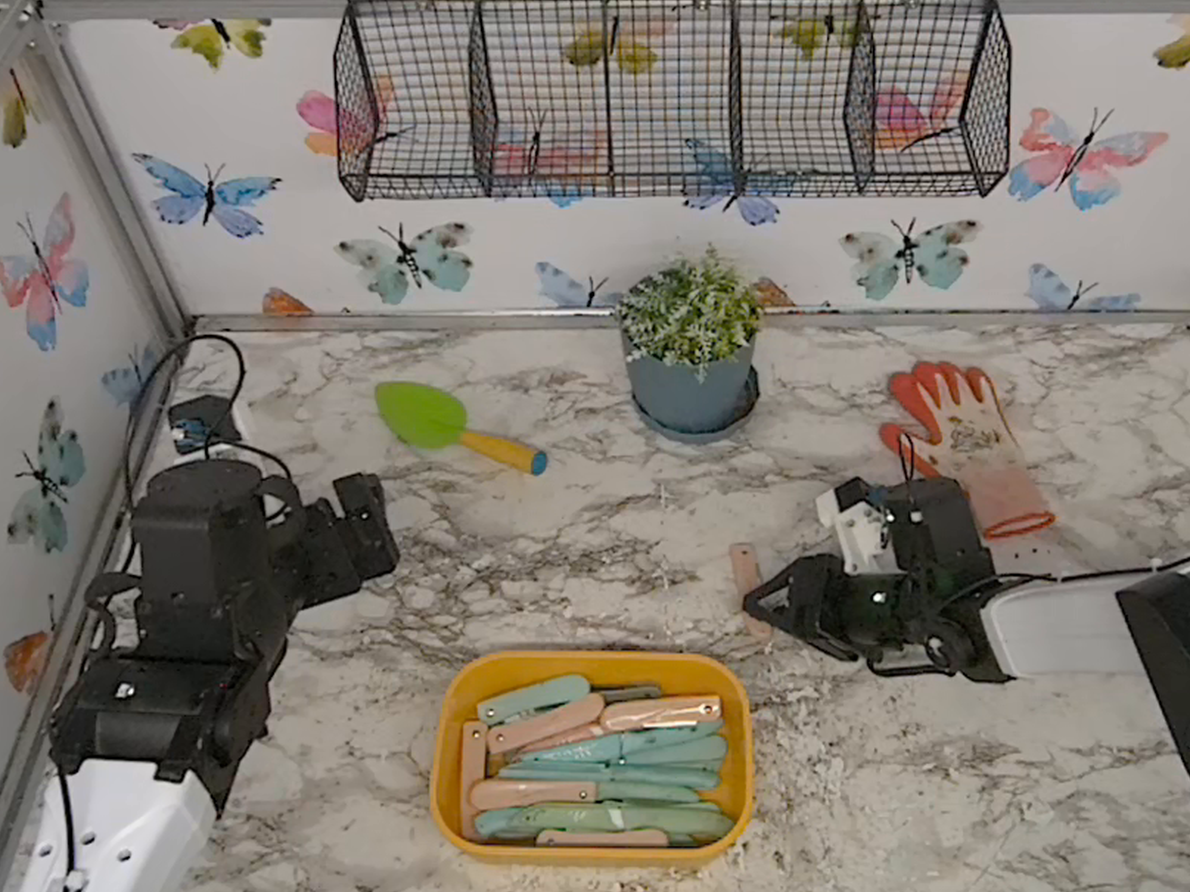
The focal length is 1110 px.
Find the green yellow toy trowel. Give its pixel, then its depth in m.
(428, 415), 1.161 m
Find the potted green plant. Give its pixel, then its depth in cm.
(690, 325), 101.0 cm
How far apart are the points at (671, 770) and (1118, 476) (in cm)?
54.5
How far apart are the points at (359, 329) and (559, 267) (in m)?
0.235
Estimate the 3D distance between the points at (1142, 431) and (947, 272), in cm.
26.6
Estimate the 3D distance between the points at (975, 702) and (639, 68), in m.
0.627
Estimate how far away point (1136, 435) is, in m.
1.136
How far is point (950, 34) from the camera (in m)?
0.958
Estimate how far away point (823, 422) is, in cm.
115.2
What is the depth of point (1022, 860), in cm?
86.5
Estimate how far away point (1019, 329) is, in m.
1.238
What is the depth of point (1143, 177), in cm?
113.1
